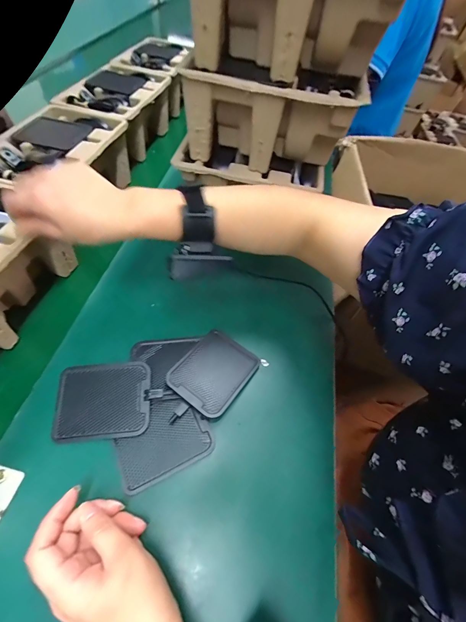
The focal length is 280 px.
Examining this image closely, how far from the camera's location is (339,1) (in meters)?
0.286

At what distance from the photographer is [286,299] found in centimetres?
40.5

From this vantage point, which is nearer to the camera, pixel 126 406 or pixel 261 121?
pixel 126 406

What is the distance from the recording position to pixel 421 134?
4.824 ft

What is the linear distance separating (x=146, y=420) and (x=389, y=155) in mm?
783

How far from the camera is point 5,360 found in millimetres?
376

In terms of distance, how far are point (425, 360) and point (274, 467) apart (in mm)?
304

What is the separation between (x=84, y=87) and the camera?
55.5cm

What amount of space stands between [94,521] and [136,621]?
7.2 cm

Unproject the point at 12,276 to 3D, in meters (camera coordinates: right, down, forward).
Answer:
(-0.278, -0.043, 0.357)

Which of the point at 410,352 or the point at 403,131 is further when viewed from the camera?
the point at 403,131

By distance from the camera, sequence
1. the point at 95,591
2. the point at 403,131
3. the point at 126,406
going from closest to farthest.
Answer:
the point at 95,591 < the point at 126,406 < the point at 403,131

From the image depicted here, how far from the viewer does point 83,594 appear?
18.9 cm

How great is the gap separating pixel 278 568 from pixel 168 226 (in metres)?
0.428

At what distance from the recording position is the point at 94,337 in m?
0.395

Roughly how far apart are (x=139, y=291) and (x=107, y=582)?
318 mm

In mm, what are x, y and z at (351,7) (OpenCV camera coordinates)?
(120, -307, 287)

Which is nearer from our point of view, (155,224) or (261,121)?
(155,224)

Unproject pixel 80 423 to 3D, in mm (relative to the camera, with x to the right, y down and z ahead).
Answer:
(-164, 121, 305)

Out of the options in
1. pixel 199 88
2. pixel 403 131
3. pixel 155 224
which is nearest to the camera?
pixel 155 224

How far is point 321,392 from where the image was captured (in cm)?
43.5

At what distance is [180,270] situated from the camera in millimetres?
320

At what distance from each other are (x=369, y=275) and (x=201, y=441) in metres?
0.237
